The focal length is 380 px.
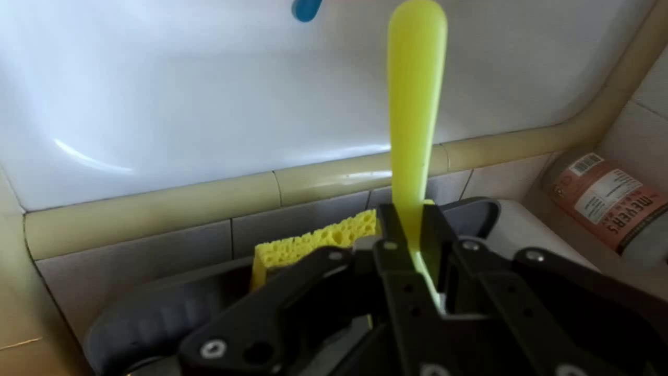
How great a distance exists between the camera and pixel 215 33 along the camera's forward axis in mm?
333

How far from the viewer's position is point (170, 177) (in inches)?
9.12

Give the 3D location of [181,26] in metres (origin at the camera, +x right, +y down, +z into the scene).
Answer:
(-0.129, -0.136, 0.320)

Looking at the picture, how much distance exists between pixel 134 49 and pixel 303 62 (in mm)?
135

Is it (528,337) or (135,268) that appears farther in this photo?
(135,268)

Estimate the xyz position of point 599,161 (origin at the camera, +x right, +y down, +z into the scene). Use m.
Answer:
(0.258, -0.027, 0.376)

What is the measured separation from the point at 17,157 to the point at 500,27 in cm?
43.0

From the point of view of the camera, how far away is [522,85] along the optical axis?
15.62 inches

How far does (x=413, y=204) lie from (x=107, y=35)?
0.863ft

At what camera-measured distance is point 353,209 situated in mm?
298

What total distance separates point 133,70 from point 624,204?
16.53 inches

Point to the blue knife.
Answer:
(307, 8)

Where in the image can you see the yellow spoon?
(417, 94)

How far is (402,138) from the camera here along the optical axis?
0.153 meters

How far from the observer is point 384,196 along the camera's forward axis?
12.08 inches

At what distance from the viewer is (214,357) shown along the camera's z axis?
8.1cm

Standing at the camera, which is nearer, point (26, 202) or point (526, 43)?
point (26, 202)

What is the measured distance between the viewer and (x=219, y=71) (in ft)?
0.998

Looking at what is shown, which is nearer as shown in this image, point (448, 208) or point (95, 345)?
point (95, 345)
